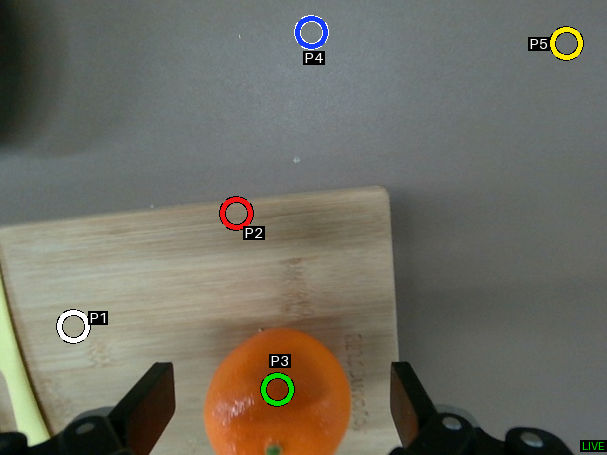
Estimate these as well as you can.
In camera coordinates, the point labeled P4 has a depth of 19.7 centimetres.
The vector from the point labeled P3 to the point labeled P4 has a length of 18.1 centimetres.
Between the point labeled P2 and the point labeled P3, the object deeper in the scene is the point labeled P2.
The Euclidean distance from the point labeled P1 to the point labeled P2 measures 12.0 centimetres.
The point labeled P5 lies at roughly 19.9 centimetres from the camera.
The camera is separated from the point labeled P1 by 21.6 centimetres.
